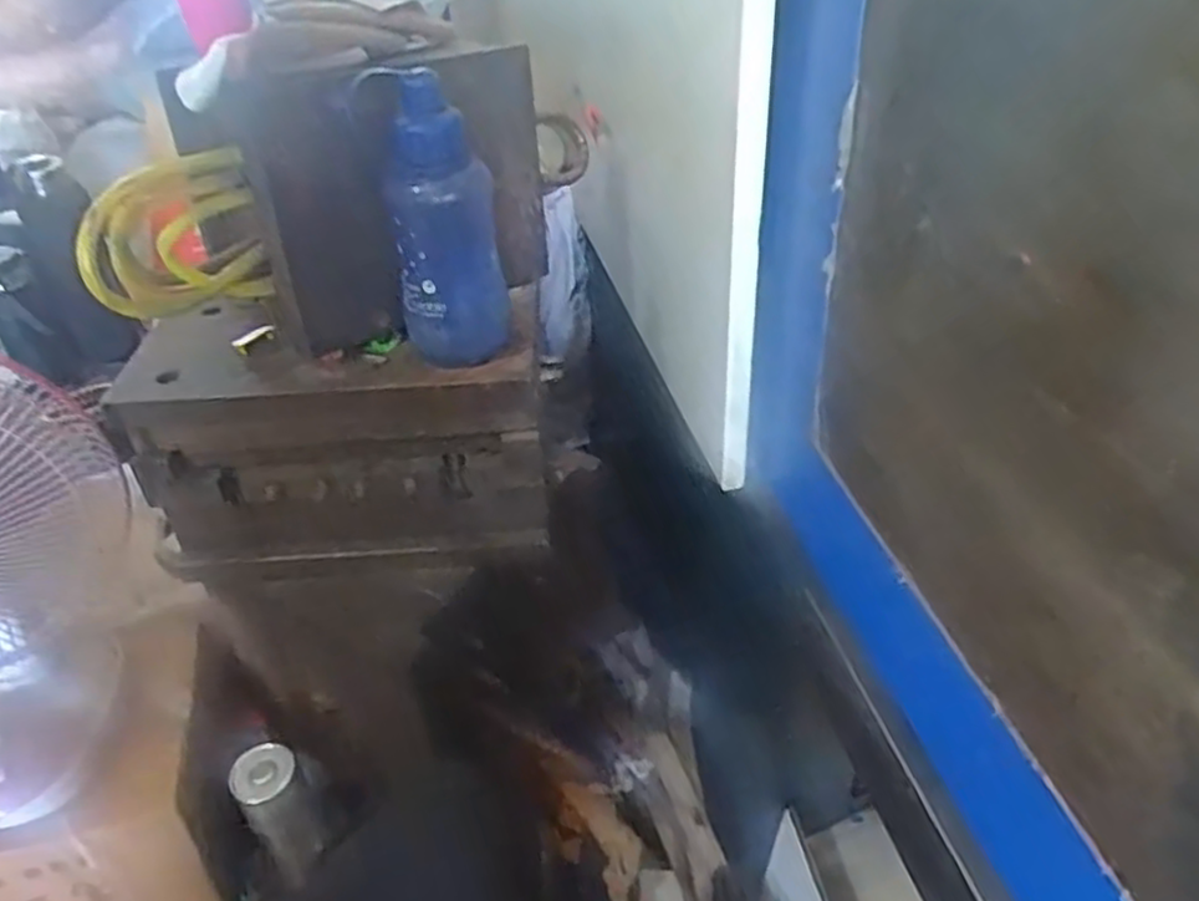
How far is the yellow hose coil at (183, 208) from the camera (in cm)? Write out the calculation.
Edge pixels: (80, 277), (260, 240)
Actual span ≈ 15.1 cm
Apparent span = sqrt((260 - 80)^2 + (277 - 240)^2) = 184 px
Focal length ≈ 880 px
Depth = focal length * actual span / apparent span = 880 * 15.1 / 184 = 72.2 cm
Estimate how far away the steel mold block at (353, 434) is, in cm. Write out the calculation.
Edge pixels: (112, 411), (541, 386)
Actual span ≈ 43.3 cm
Apparent span = sqrt((541 - 112)^2 + (411 - 386)^2) = 430 px
Depth = focal length * actual span / apparent span = 880 * 43.3 / 430 = 88.6 cm
